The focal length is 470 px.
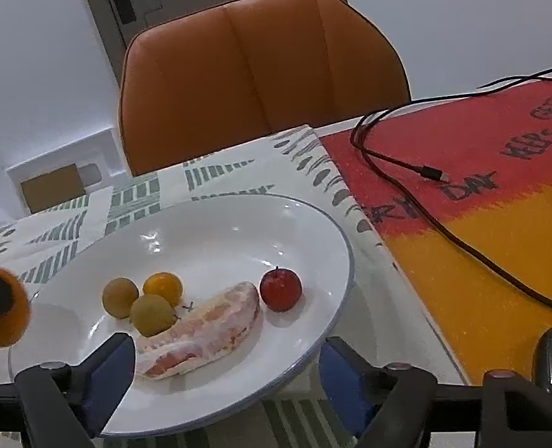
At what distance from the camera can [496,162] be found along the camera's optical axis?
376 millimetres

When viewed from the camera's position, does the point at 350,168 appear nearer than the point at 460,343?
No

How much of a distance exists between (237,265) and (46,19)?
1.54 m

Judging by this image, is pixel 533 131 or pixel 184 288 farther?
pixel 533 131

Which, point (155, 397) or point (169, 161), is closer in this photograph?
point (155, 397)

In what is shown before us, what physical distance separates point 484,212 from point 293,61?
1.756 feet

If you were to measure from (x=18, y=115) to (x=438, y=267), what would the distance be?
1686mm

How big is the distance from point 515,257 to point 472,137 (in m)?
0.19

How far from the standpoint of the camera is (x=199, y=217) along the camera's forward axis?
33.4 cm

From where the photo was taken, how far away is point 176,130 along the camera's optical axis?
0.71m

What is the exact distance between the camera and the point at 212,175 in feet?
1.56

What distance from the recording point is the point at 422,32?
1170 millimetres

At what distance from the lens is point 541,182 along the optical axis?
33.3 cm

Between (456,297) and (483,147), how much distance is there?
0.20m

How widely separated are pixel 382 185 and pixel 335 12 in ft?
1.57

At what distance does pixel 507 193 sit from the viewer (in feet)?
1.09

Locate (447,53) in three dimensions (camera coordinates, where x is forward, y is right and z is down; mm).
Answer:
(1089, 439, -425)

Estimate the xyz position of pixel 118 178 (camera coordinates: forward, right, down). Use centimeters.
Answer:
(169.7, -58.2, -17.0)

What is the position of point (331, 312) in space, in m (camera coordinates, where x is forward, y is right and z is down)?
(0.216, 0.026, 0.041)

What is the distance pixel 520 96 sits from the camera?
48.6cm

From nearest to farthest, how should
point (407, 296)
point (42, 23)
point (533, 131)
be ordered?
point (407, 296) → point (533, 131) → point (42, 23)

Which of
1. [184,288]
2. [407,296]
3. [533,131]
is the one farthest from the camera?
[533,131]

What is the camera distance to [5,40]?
4.623 feet
